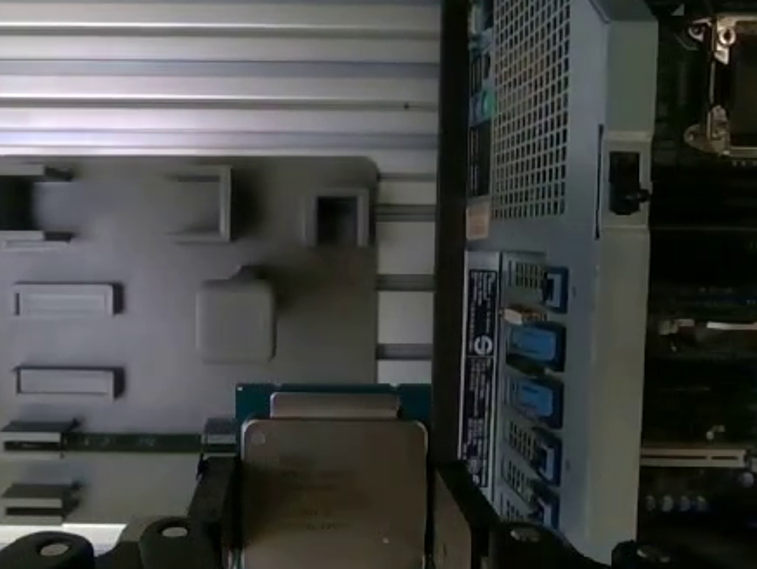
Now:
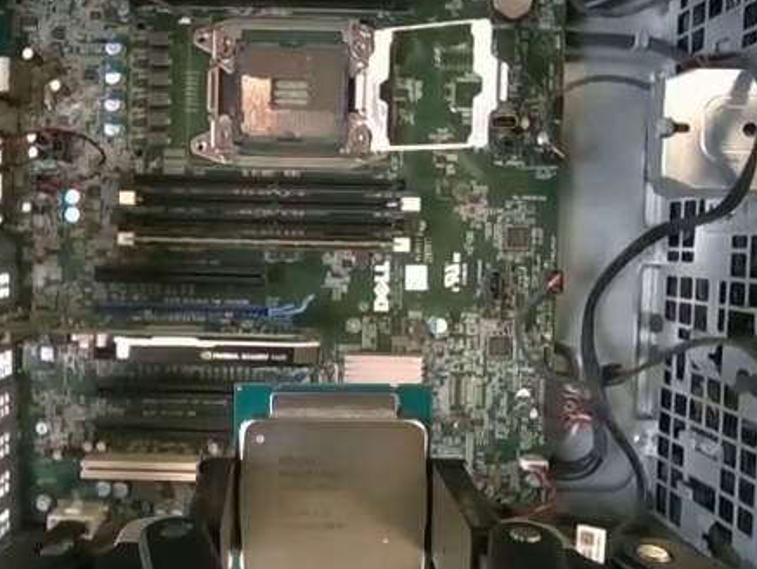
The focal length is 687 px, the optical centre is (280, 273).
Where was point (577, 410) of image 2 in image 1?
out of view
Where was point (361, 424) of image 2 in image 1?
moved
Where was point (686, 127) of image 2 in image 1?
out of view
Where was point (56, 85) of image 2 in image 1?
hidden
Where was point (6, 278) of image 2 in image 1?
hidden
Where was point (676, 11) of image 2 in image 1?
out of view
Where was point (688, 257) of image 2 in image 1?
out of view
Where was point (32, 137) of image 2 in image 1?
hidden
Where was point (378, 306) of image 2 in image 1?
out of view
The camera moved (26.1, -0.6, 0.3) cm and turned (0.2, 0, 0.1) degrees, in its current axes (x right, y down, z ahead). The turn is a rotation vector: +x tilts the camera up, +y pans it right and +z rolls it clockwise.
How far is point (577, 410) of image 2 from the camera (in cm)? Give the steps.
In image 1: out of view, so can't triangulate
Depth ≈ 36.4 cm
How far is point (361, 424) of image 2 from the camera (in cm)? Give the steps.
In image 1: it moved, so can't triangulate
Depth ≈ 15.6 cm
